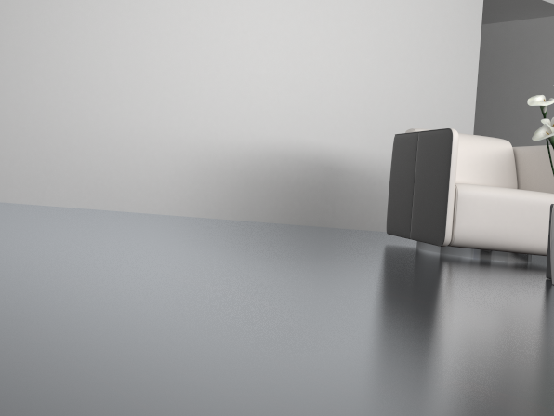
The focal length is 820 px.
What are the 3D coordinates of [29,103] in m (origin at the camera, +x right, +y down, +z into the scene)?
(-1.48, -0.61, 4.80)

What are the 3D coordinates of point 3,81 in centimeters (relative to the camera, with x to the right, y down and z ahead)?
(-160, -73, 469)

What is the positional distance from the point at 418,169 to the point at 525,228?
65 cm

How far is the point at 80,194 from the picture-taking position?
199 inches

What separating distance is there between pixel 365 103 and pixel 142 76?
1.95 metres

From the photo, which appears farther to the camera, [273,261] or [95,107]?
[95,107]

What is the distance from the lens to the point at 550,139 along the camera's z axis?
311cm

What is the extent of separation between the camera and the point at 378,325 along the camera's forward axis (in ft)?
5.80

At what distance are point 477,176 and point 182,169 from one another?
1.90m

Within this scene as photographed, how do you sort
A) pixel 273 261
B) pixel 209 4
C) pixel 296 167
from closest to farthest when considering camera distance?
pixel 273 261
pixel 209 4
pixel 296 167

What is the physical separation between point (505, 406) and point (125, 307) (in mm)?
751

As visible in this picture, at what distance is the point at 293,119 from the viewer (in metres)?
5.98

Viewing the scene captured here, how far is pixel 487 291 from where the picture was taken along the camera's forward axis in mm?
2735

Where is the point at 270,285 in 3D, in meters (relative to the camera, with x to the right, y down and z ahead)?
(-0.02, 0.20, 2.24)

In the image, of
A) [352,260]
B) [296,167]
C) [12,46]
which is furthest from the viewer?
[296,167]

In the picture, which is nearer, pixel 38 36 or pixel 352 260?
pixel 352 260

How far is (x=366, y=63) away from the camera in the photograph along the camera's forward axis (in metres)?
6.36

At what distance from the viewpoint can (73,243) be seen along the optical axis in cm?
279

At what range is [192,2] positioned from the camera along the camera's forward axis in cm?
539

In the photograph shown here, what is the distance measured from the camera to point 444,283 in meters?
2.86

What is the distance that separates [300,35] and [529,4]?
9.87 feet

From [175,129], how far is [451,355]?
408cm

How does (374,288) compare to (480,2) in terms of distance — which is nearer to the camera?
(374,288)
